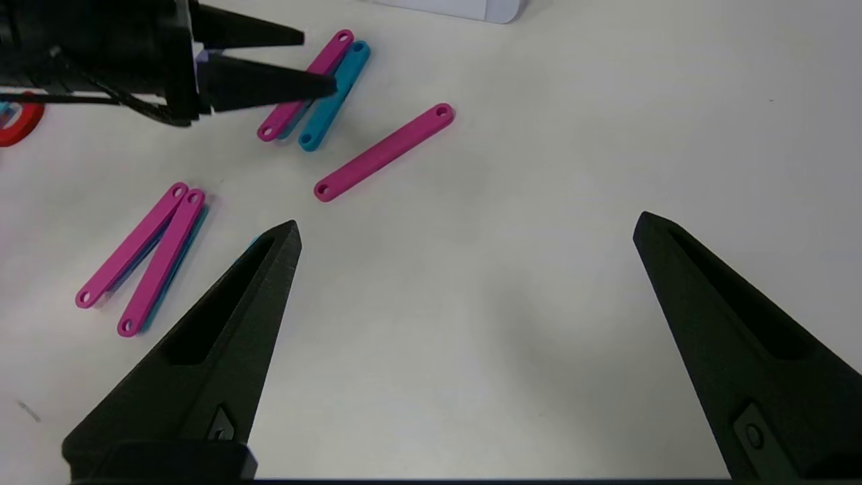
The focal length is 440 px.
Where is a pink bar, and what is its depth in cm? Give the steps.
Pixel: (438, 116)
Opposite edges: (316, 196), (452, 108)
Apparent span = √((452 − 316)² + (196 − 108)²) = 162 px
Physical span ≈ 12.8 cm
Depth = focal length × physical span / apparent span = 440 × 12.8 / 162 = 34.8 cm
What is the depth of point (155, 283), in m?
0.345
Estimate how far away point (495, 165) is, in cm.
32.6
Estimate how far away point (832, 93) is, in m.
0.289
